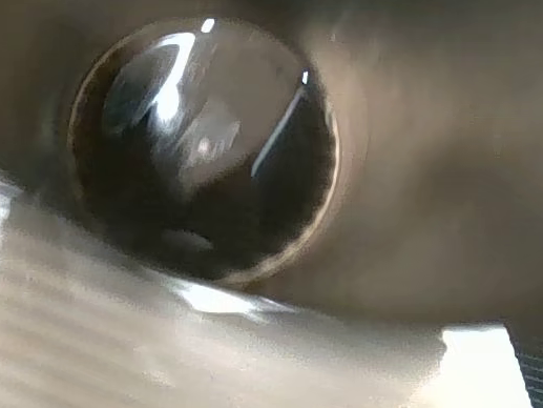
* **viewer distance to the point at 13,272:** 0.14 metres.
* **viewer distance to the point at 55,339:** 0.14 metres.
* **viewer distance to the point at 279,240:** 0.13 metres.
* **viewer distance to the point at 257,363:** 0.15 metres.
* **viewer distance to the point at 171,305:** 0.15 metres.
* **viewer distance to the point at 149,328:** 0.15 metres.
